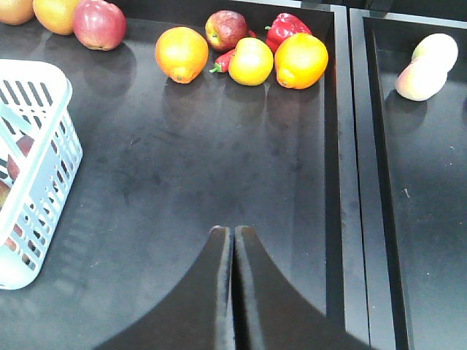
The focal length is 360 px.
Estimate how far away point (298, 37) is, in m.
0.625
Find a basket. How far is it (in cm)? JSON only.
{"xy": [34, 87], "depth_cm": 49.9}
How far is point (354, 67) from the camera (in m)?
0.616
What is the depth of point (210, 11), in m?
0.745
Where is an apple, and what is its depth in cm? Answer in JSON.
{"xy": [99, 22], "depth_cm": 65.2}
